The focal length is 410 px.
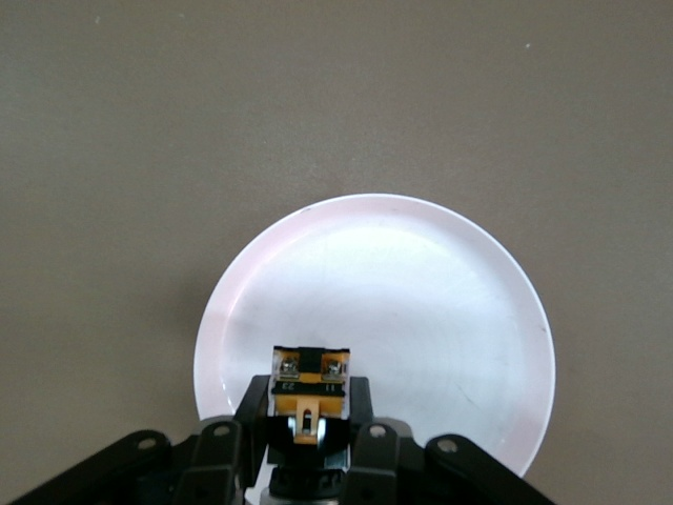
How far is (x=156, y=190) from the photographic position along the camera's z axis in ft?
0.743

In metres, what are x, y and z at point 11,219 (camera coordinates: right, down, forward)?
(-0.186, -0.020, 0.228)

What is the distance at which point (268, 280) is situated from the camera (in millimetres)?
215

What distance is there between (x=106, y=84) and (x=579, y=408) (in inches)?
12.59

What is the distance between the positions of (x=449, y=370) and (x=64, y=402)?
0.217m

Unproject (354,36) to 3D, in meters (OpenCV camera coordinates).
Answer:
(0.009, -0.120, 0.223)

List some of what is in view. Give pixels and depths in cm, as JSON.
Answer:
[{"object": "round pink plate", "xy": [421, 306], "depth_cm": 21.5}, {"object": "orange switch", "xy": [306, 390], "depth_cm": 14.0}]

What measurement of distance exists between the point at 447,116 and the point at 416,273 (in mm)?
88

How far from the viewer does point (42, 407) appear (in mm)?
230

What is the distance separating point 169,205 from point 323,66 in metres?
0.115

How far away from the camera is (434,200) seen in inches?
8.80

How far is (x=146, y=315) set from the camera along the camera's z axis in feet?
0.748

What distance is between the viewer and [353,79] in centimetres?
22.3

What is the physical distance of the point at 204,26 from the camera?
224 mm

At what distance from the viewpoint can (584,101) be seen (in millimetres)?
221
